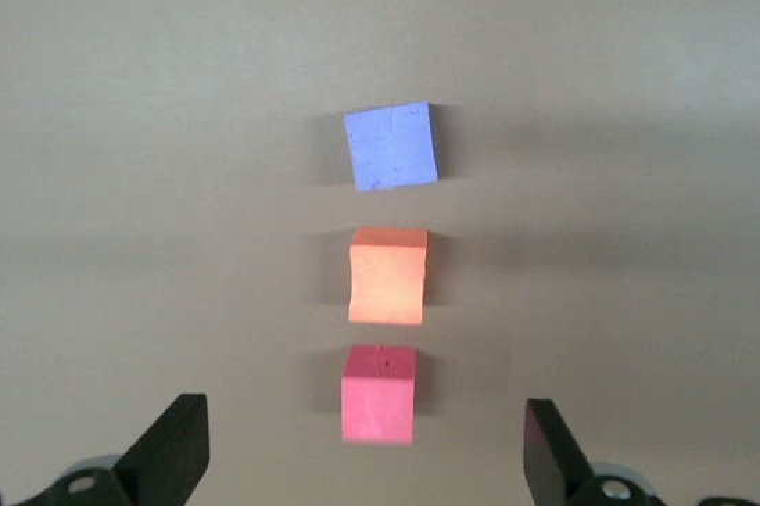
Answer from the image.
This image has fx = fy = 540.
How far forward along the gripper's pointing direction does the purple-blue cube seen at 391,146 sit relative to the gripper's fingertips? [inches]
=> Roughly 9.5 in.
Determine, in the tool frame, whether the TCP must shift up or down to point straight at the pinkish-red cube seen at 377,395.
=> In the gripper frame, the vertical direction toward the pinkish-red cube seen at 377,395 is down.
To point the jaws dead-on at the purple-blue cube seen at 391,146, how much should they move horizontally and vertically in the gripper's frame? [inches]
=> The gripper should go 0.1 in to the right and 4.0 in up.
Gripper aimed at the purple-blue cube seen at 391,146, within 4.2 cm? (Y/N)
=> N
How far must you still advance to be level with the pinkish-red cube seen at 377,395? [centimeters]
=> Close to 27.4 cm.
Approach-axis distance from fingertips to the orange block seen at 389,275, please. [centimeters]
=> Estimated 25.7 cm.
